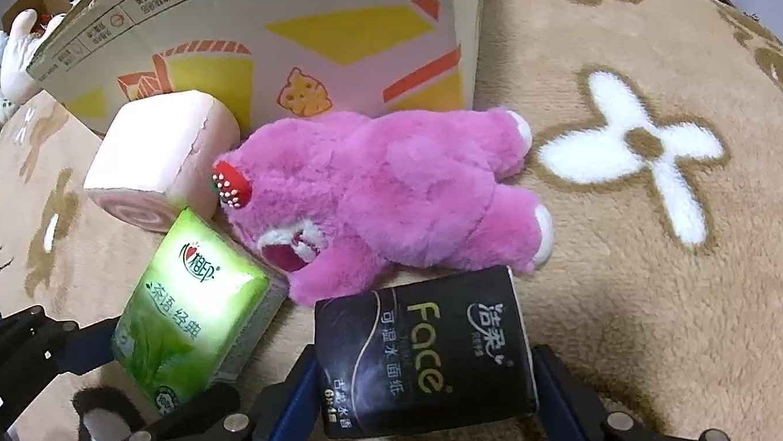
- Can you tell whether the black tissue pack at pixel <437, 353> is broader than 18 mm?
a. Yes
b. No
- a
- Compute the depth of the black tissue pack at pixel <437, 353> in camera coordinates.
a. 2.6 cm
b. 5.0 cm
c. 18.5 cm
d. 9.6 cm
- d
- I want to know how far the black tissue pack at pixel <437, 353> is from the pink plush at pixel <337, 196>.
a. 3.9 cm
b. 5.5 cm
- b
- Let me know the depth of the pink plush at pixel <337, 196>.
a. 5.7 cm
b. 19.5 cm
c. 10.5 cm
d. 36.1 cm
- c
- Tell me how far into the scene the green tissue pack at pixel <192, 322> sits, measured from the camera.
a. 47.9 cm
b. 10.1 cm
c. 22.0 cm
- b
